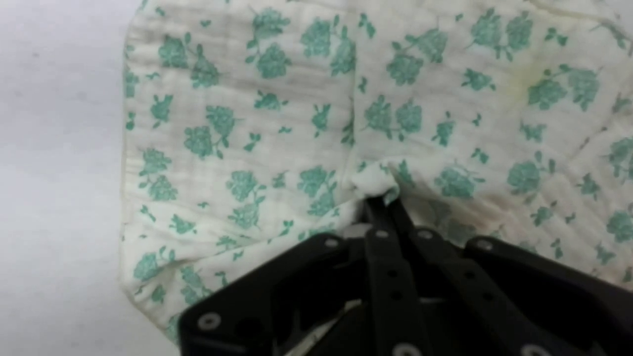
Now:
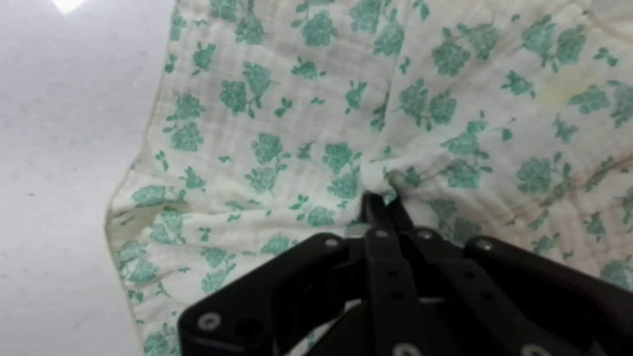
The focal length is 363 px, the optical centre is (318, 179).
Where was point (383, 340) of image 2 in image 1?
on the gripper
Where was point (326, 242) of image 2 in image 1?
on the gripper
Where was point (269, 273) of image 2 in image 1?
on the gripper
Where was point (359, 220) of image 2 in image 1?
moved
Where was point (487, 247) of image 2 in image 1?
on the gripper
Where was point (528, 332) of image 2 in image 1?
on the gripper
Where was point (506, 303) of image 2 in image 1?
on the gripper
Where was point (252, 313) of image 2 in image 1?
on the gripper
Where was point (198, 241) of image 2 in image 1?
hidden
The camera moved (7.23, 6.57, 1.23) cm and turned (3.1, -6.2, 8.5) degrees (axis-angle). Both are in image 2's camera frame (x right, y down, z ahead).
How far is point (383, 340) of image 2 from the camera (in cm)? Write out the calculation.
In image 1: it moves with the camera, so can't triangulate
Depth by eye ≈ 7.2 cm
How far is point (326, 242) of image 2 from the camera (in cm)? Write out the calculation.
In image 1: it moves with the camera, so can't triangulate
Depth by eye ≈ 11.9 cm
